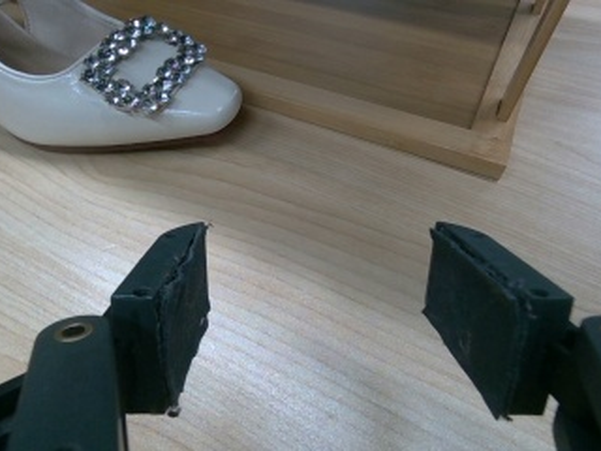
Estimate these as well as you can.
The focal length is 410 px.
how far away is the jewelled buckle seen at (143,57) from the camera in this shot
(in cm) Around 18 cm.
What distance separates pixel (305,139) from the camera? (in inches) Maybe 8 in.
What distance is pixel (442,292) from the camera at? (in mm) 95 mm.
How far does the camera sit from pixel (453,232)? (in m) Looks like 0.09 m.
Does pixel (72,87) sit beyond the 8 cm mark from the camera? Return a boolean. true
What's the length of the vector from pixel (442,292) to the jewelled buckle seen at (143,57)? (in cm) 17 cm or so.
